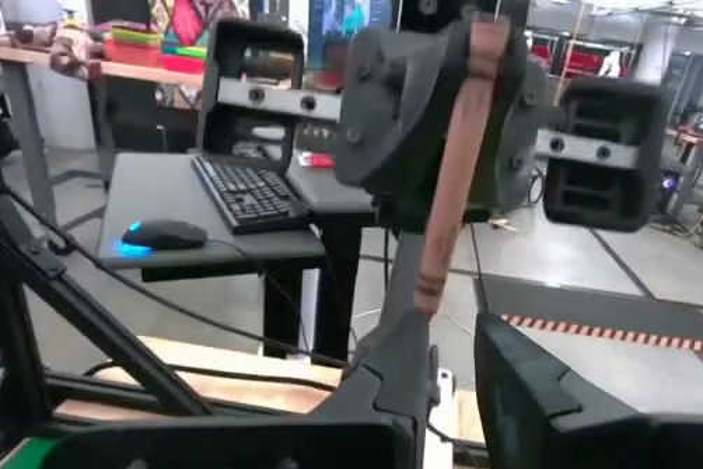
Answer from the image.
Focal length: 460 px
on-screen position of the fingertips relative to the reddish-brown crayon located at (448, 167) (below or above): Below.
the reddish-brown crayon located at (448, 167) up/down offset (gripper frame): 33 millimetres up.
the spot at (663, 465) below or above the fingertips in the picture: Below.
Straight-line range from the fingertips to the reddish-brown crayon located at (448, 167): 46 millimetres.
